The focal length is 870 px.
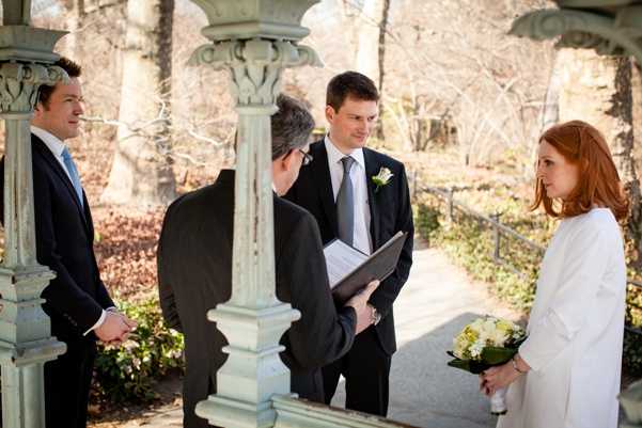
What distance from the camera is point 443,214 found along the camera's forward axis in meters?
15.7

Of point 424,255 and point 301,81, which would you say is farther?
point 301,81

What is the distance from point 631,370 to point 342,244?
15.7 ft

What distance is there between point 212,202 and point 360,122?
64.4 inches

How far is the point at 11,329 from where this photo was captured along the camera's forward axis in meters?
4.26

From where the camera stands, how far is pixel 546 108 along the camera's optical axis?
812 inches

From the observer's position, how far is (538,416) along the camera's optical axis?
150 inches

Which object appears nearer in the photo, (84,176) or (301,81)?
(84,176)

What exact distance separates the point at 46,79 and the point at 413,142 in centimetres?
2683

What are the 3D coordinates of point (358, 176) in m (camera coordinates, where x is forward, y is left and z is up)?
(5.00, -0.21, 0.21)

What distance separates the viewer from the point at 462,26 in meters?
24.7

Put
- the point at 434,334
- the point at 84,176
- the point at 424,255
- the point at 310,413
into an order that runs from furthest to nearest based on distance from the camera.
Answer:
the point at 84,176 → the point at 424,255 → the point at 434,334 → the point at 310,413

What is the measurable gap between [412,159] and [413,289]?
51.1ft

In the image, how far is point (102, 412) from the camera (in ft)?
21.9

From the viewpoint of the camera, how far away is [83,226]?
4.56 m

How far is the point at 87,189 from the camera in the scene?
17250 mm

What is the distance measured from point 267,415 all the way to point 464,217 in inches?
464

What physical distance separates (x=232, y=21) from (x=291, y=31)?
8.5 inches

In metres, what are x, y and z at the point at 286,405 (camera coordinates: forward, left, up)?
(3.20, 0.13, -0.70)

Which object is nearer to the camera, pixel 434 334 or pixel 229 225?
pixel 229 225

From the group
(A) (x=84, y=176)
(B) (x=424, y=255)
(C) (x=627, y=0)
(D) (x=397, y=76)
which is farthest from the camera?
(D) (x=397, y=76)

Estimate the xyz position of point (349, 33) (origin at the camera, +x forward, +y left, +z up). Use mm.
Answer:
(33781, -1116, 6987)

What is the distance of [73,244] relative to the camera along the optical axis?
4.49 metres
